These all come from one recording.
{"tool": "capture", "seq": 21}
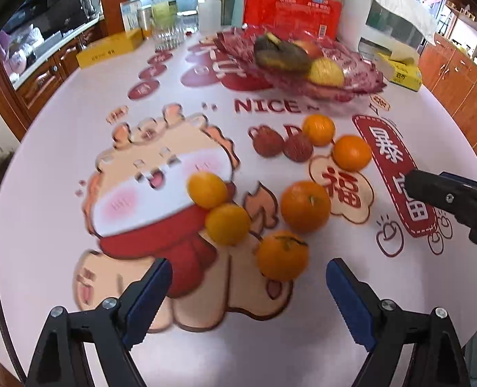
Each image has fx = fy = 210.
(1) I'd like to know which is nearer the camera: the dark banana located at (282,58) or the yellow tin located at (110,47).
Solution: the dark banana
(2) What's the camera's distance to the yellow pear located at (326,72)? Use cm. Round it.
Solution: 24 cm
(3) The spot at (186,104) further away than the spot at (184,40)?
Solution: no
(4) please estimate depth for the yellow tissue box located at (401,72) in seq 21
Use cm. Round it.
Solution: 35 cm
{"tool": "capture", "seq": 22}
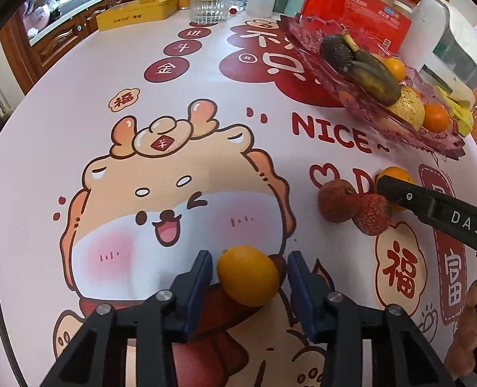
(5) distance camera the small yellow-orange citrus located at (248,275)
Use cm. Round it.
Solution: 10 cm
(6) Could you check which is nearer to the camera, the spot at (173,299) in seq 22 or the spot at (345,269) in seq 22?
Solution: the spot at (173,299) in seq 22
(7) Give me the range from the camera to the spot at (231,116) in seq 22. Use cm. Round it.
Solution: 18 cm
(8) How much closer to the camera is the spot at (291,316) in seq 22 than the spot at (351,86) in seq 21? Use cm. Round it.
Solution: 17 cm
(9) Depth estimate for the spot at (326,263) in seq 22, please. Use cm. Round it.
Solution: 13 cm
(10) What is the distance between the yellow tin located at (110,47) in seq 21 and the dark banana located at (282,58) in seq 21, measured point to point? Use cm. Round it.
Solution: 49 cm
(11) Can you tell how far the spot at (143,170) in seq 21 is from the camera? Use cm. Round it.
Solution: 21 cm
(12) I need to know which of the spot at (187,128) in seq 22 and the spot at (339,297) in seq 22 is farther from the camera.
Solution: the spot at (187,128) in seq 22
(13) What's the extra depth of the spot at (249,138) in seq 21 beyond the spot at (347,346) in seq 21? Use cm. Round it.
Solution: 11 cm
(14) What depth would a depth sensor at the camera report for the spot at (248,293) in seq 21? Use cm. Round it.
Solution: 15 cm
